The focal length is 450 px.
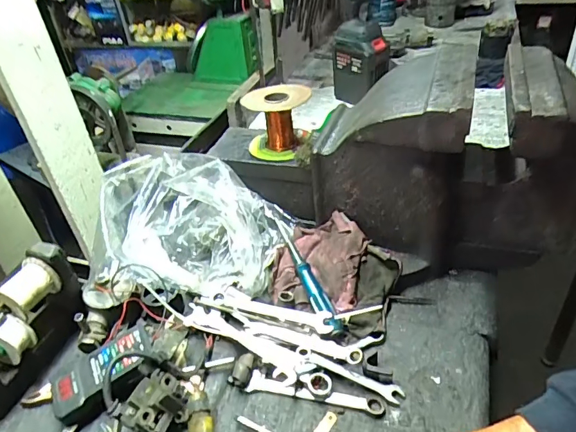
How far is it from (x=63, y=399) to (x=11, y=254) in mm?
630

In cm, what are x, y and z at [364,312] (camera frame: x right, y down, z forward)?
(9.6, 12.1, 56.2)

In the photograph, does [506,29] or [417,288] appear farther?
[506,29]

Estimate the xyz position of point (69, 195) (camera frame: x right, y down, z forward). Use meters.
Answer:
(-0.384, -0.037, 0.790)

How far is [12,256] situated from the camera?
1004 mm

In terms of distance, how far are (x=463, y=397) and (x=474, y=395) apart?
12mm

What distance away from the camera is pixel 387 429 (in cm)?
48.1

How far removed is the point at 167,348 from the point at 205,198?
0.22 m

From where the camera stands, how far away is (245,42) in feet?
4.27

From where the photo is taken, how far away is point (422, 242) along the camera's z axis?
604mm

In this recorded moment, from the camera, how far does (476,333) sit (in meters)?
0.56

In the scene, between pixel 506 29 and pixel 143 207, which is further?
pixel 506 29

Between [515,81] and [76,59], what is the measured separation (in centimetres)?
176.9

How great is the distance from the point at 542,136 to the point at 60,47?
5.936 feet

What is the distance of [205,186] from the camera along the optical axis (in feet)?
2.22

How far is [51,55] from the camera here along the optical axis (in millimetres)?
720

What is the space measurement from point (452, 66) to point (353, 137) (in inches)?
5.77

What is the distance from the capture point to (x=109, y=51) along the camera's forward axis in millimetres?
1751

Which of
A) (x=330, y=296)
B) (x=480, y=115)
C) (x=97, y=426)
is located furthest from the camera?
(x=480, y=115)

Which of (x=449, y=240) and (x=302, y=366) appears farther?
(x=449, y=240)

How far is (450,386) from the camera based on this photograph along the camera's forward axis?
0.51 meters

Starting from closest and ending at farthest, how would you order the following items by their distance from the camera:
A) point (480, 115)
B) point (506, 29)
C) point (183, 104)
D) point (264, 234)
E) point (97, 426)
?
1. point (97, 426)
2. point (264, 234)
3. point (480, 115)
4. point (506, 29)
5. point (183, 104)

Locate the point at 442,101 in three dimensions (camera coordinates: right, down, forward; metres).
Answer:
(0.164, -0.121, 0.479)
